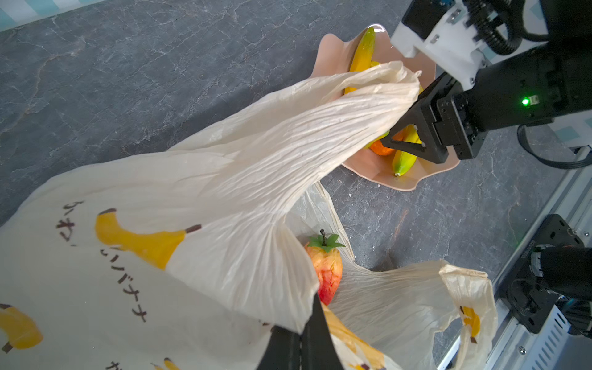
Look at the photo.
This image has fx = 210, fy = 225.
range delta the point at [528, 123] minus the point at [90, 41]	-13.5 cm
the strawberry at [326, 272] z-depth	24.0 cm
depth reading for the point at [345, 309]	26.6 cm
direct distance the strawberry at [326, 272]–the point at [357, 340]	15.2 cm
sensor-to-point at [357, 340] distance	9.2 cm
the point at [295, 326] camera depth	6.8 cm
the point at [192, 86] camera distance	32.2 cm
